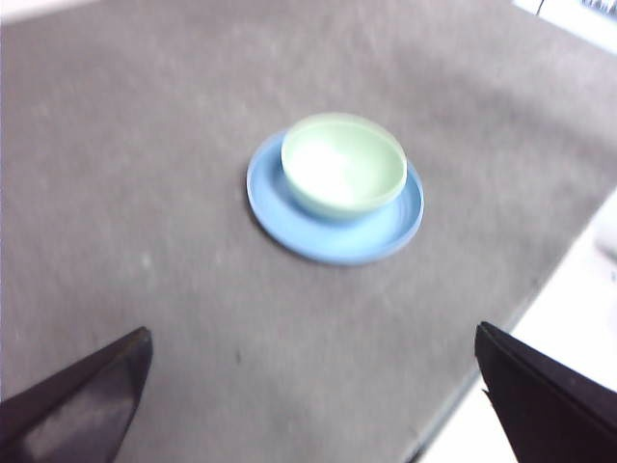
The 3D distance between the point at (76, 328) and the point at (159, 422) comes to 114 mm.
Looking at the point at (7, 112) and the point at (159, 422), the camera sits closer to the point at (159, 422).
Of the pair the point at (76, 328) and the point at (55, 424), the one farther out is the point at (76, 328).
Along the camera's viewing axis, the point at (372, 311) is 427 mm out.
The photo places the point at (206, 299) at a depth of 413 mm.
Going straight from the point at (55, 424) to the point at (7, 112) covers 585 mm.
